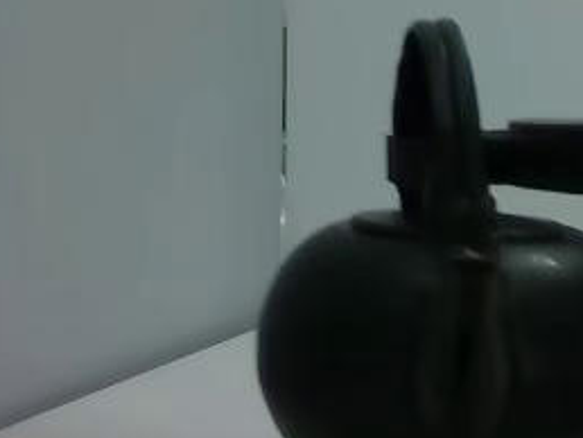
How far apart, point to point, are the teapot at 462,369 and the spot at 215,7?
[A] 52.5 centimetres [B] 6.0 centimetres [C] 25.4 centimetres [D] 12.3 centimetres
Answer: A
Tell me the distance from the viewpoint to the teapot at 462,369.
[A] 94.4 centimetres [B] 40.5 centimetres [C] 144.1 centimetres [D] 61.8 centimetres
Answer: B
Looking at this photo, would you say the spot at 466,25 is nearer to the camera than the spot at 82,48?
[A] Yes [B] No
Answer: B
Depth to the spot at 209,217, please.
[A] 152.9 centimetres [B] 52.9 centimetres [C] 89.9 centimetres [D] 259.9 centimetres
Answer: C
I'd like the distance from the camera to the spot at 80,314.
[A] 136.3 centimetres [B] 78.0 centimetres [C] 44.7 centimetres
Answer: B
